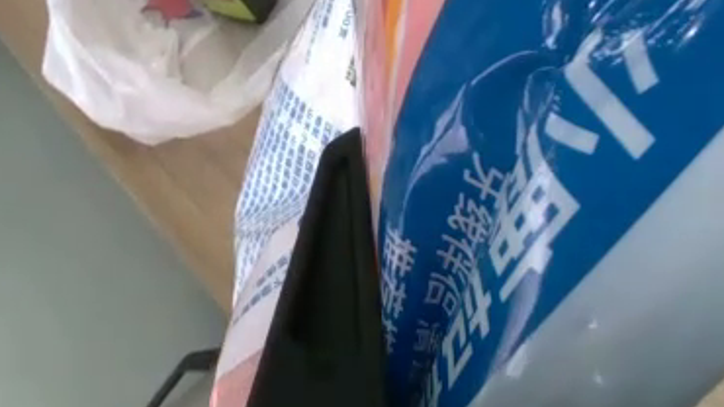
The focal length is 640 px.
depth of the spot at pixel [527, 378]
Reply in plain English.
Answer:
Roughly 63 millimeters.
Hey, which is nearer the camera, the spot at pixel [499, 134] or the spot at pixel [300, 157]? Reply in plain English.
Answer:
That would be the spot at pixel [499, 134].
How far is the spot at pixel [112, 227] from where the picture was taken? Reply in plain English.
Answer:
I'd say 1443 millimeters.
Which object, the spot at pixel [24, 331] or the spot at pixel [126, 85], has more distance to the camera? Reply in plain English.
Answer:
The spot at pixel [24, 331] sits farther back.
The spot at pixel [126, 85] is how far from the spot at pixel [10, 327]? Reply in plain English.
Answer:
Looks like 1255 millimeters.
